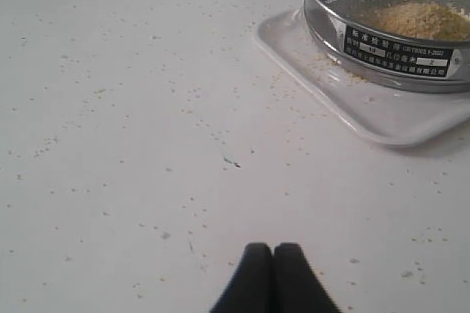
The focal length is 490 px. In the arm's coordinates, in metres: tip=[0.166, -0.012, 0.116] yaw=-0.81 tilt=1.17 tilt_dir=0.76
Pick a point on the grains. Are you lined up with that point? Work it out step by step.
Grains: at (428, 20)
Where the gripper would land, going straight down: below the picture
Gap right in the picture ≈ 0.123 m
Gap up in the picture ≈ 0.275 m
Picture right, in the arm's axes = (cos(yaw), sin(yaw)) = (cos(-0.81), sin(-0.81)) = (0.689, -0.724)
Picture up, in the arm's axes = (-sin(yaw), cos(yaw)) = (0.724, 0.689)
Move = gap right × picture right + gap up × picture up = 0.123 × (0.689, -0.724) + 0.275 × (0.724, 0.689) = (0.284, 0.100) m
Target = tip + move = (0.166, -0.012) + (0.284, 0.100) = (0.450, 0.088) m
Length of the move = √(0.284² + 0.100²) = 0.301 m
Lined up (within 0.02 m)? 0.301 ≥ 0.02, so no
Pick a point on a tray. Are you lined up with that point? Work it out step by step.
Tray: at (396, 115)
Where the gripper would land, going straight down: below the picture
Gap right in the picture ≈ 0.092 m
Gap up in the picture ≈ 0.201 m
Picture right, in the arm's axes = (cos(yaw), sin(yaw)) = (cos(-0.81), sin(-0.81)) = (0.689, -0.724)
Picture up, in the arm's axes = (-sin(yaw), cos(yaw)) = (0.724, 0.689)
Move = gap right × picture right + gap up × picture up = 0.092 × (0.689, -0.724) + 0.201 × (0.724, 0.689) = (0.209, 0.072) m
Target = tip + move = (0.166, -0.012) + (0.209, 0.072) = (0.375, 0.060) m
Length of the move = √(0.209² + 0.072²) = 0.221 m
Lined up (within 0.02 m)? 0.221 ≥ 0.02, so no
